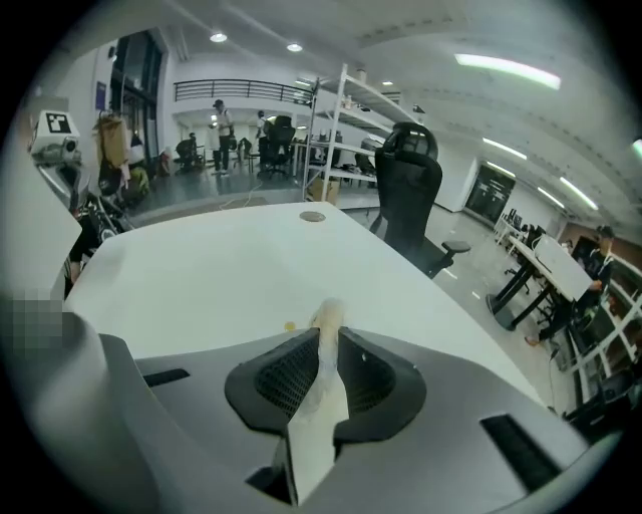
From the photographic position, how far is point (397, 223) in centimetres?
75.0

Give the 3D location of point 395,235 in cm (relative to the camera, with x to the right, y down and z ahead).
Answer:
(36.4, -10.9, 77.5)

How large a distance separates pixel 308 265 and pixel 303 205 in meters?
0.232

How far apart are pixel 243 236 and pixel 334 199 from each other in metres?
2.004

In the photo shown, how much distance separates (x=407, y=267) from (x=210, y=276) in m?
0.287

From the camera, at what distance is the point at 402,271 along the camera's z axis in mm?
223

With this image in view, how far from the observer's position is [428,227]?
2880mm

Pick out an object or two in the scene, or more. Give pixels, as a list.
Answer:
- tissue (328,402)

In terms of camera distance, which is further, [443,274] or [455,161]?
[455,161]

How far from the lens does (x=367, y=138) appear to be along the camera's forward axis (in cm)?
222.2

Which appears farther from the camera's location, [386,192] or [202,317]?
[386,192]

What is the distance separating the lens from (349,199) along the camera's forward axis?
2503 mm

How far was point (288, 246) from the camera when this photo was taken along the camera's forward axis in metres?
0.232

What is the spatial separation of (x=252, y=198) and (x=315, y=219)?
2.151 metres

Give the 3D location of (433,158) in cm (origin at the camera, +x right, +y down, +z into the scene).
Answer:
(43.3, -40.0, 48.2)

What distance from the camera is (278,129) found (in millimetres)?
2175

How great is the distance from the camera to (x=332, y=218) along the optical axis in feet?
1.113
